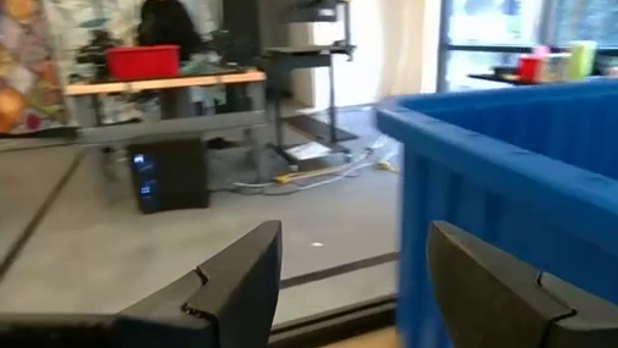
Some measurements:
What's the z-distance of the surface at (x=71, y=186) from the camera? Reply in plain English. The surface at (x=71, y=186) lies at roughly 3.34 meters from the camera.
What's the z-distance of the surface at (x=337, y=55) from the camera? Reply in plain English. The surface at (x=337, y=55) lies at roughly 3.32 meters from the camera.
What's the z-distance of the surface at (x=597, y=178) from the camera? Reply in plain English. The surface at (x=597, y=178) lies at roughly 0.13 meters from the camera.
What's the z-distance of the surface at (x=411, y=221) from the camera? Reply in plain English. The surface at (x=411, y=221) lies at roughly 0.26 meters from the camera.
